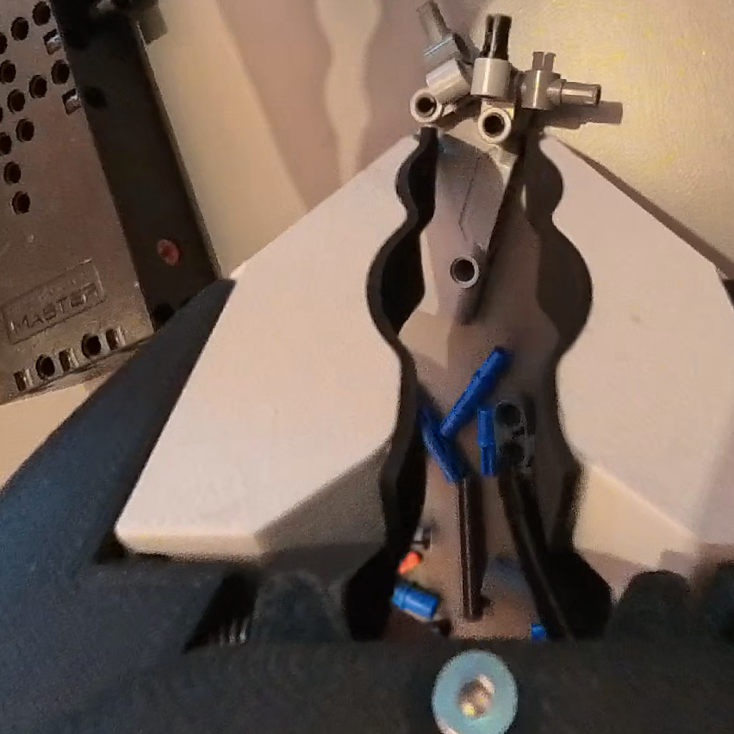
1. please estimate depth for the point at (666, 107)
12.7 cm
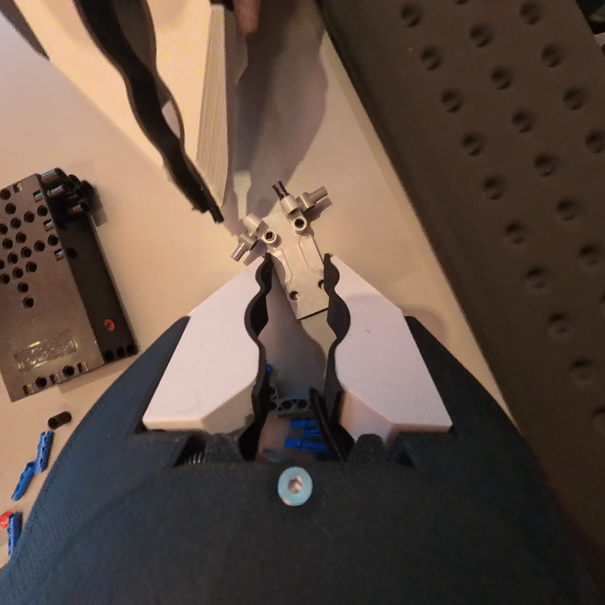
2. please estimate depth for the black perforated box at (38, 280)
14.0 cm
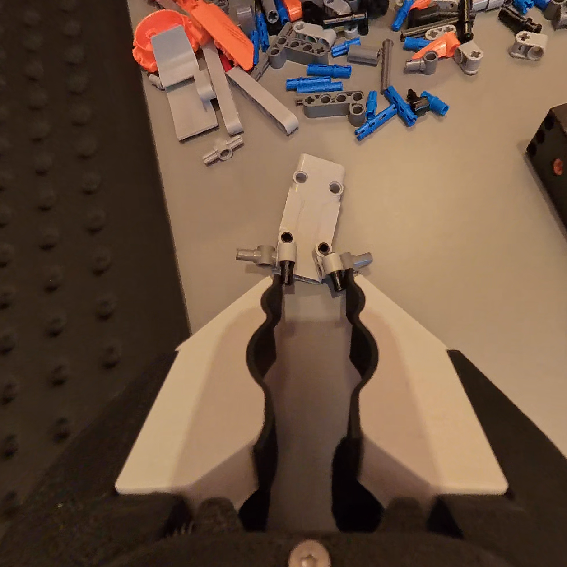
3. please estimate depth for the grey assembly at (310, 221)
16.9 cm
